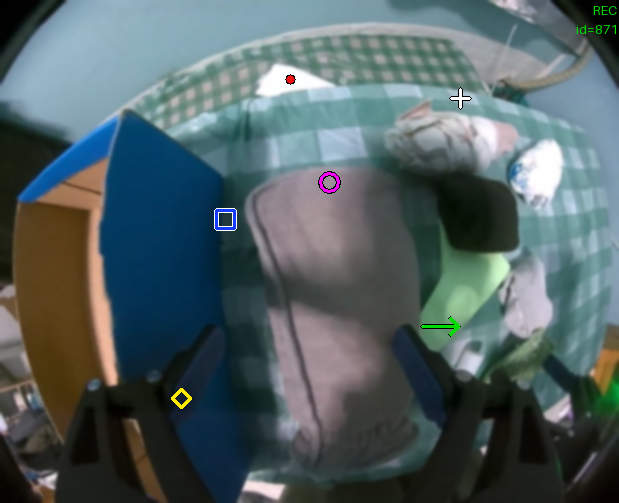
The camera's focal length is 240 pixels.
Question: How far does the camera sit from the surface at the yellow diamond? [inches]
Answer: 2.6

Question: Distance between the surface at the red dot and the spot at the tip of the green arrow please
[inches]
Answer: 25.7

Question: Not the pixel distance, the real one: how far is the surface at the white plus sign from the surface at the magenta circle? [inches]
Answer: 7.0

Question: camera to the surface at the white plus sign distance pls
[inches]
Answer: 6.2

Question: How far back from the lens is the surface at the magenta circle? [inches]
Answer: 5.9

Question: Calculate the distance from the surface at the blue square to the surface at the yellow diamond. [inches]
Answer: 5.6

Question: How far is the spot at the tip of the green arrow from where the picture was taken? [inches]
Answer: 5.9

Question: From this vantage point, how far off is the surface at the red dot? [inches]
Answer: 19.4

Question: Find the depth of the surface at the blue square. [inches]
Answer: 7.0

